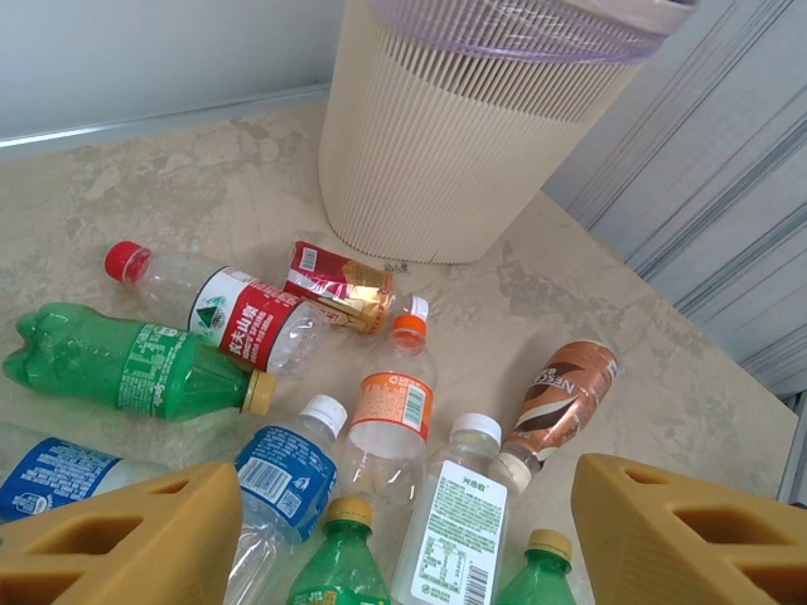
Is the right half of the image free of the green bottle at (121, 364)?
yes
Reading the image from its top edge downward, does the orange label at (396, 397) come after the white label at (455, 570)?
no
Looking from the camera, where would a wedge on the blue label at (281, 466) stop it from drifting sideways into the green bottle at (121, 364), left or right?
left
